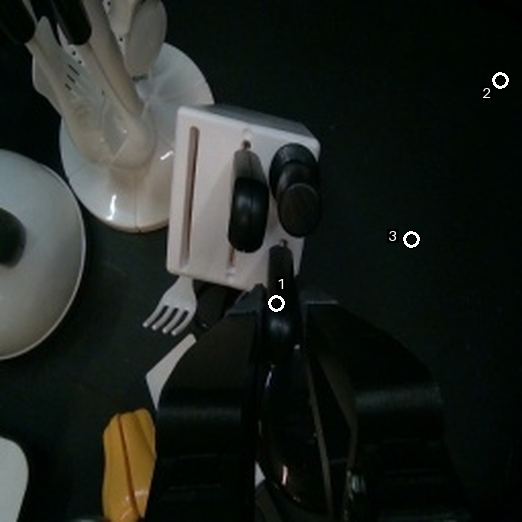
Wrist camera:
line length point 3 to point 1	19.5 cm.
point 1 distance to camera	12.0 cm.
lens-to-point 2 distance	29.3 cm.
